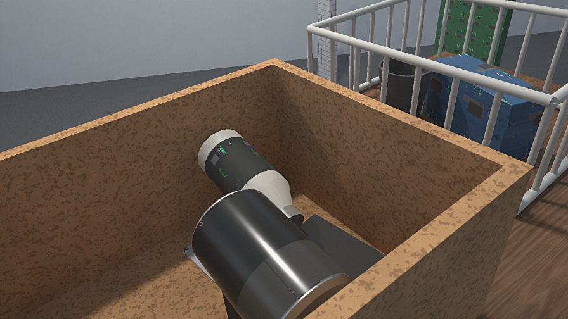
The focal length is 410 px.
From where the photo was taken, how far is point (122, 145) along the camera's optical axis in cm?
39.5

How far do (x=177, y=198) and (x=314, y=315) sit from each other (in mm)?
300

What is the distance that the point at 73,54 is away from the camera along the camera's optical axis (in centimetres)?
259.6

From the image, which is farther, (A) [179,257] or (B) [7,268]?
(A) [179,257]

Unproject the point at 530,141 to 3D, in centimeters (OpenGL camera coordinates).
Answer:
(33.8, 2.5, -55.8)

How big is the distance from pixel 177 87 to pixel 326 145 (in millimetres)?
2278

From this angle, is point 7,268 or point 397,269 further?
point 7,268

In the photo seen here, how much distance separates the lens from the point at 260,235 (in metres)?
0.282

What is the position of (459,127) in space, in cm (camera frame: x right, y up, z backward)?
(26.5, 4.8, -61.1)

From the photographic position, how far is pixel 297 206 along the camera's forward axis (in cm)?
51.5

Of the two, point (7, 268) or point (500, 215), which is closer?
point (500, 215)

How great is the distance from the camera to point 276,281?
257 millimetres

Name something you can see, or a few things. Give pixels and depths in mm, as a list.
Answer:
- box (478, 106): 564 mm
- can (264, 259): 269 mm
- bottle (245, 171): 391 mm

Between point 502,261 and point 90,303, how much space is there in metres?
0.429

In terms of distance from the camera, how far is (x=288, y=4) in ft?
8.524

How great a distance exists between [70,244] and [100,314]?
0.075 m

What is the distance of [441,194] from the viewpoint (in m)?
0.342

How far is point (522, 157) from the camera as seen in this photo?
0.572m
